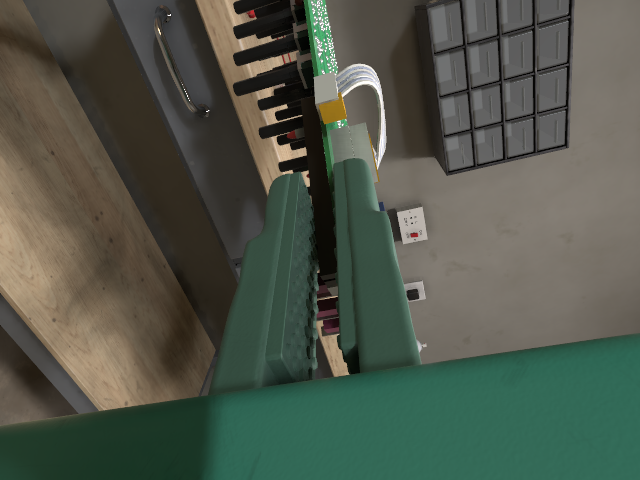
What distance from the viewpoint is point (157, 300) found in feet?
4.090

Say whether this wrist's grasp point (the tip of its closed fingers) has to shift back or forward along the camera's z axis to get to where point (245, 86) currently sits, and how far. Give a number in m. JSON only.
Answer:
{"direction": "forward", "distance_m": 0.025}

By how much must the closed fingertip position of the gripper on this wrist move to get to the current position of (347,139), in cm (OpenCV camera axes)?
(0.8, -1.0, -0.7)

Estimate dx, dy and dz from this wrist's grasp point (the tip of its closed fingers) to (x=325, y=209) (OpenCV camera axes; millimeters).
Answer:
(0, 16, -16)

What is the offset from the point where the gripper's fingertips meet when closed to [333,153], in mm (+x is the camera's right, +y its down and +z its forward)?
(3, -4, -8)

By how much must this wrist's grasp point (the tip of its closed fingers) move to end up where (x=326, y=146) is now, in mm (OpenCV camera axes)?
(0, -5, -16)

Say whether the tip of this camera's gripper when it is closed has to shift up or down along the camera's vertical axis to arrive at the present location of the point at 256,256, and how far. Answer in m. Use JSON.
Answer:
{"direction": "down", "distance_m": 0.030}

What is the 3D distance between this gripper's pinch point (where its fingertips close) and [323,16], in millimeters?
174

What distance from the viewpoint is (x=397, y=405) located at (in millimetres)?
44

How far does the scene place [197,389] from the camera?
4.472 feet

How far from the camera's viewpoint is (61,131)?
3.290 feet

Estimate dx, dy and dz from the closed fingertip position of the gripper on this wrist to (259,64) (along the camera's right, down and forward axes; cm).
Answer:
(-8.6, -21.9, 39.9)

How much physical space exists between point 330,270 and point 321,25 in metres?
0.158

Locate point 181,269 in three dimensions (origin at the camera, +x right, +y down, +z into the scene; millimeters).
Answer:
(-506, 108, 1423)

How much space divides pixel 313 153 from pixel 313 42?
0.157 ft

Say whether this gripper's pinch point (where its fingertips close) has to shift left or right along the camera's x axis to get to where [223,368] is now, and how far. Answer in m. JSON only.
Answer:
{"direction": "left", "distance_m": 0.020}

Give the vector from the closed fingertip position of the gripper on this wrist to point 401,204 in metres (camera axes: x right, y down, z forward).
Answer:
(0.259, -0.088, 1.103)

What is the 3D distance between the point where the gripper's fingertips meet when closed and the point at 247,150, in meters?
0.484

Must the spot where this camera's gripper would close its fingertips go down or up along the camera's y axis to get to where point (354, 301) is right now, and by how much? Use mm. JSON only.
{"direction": "down", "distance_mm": 37}

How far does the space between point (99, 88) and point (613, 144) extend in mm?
1482
